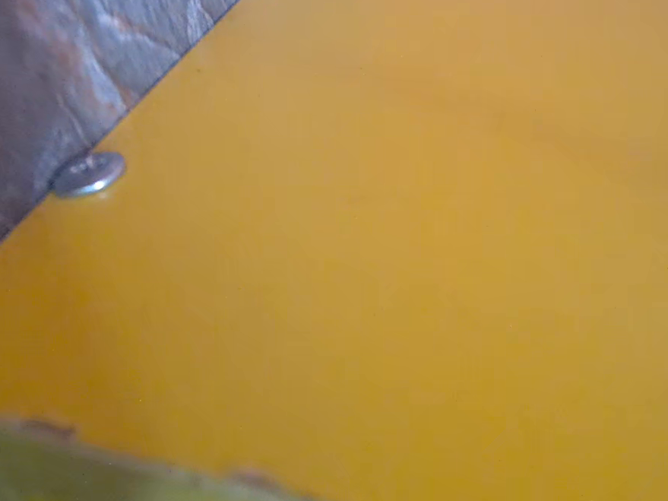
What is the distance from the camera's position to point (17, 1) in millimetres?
62

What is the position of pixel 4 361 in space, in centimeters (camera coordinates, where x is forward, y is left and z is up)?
(4.7, 3.3, -1.0)

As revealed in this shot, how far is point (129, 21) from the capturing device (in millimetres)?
86

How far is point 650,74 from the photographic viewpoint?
7.5 cm

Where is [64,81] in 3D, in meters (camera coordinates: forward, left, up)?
(0.071, 0.041, 0.024)

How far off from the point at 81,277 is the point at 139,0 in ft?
0.186

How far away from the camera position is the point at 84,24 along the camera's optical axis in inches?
2.94

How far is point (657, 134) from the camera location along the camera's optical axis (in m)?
0.066

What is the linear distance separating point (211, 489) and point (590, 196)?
1.83 inches

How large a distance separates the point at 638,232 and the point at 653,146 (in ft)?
0.050

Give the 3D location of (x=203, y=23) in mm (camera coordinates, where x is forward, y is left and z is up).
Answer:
(113, 31, 49)

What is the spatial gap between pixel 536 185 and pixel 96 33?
6.9 centimetres

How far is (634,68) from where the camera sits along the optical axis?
0.077m

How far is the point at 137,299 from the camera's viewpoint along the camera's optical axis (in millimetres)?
52

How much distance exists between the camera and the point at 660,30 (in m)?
0.084

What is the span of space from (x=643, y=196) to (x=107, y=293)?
57 mm

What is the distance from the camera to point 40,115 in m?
0.067
